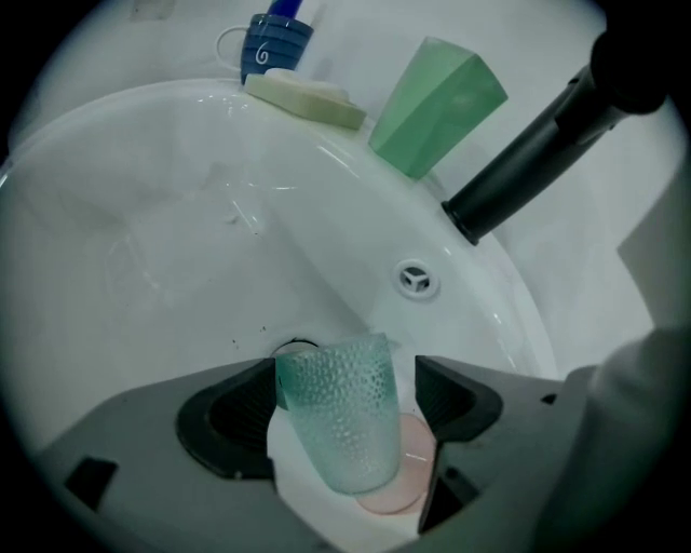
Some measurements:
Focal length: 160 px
Any idea how far the surface at (483,373) is from the surface at (436,379)? Give it in cm. Answer in a sentence.
=> It comes to 2.0 cm.
Let me know the depth of the surface at (203,338). Give it in cm. Tell me briefly.
=> 11.9 cm, roughly.
How long would a straight line from the surface at (464,381) to the surface at (219,345) be? Give it in cm. Tell me briefly.
=> Around 18.3 cm.
Camera distance of the surface at (220,355)? Give it in cm. Tell me briefly.
=> Roughly 12.0 cm from the viewpoint.
Are the camera and the surface at (483,373) separated by more than 2 cm?
=> Yes.
I want the depth gap: how far behind the surface at (257,379) is the surface at (219,345)? Give it in cm. Tell me briefly.
=> Around 6.6 cm deeper.
